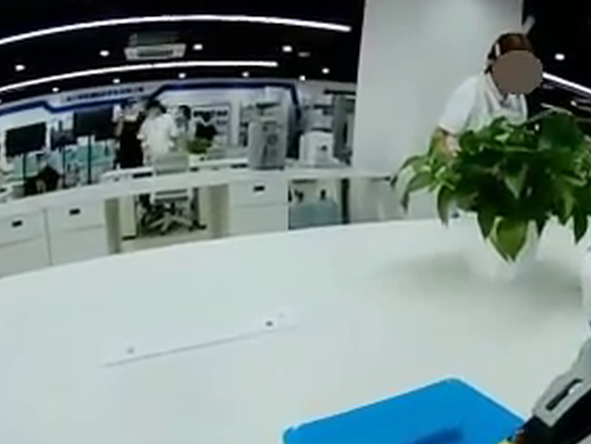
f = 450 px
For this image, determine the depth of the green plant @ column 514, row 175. Roughly 24.9 in.
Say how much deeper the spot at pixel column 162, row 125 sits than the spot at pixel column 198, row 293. Roughly 176.6 in.
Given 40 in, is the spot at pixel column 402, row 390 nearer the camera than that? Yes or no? Yes.
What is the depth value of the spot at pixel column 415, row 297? Roughly 27.1 in.
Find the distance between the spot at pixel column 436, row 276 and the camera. Roughly 31.1 in.
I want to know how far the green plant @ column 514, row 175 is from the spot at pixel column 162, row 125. Roughly 202.6 in.
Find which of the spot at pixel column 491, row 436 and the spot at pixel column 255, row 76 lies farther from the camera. The spot at pixel column 255, row 76.
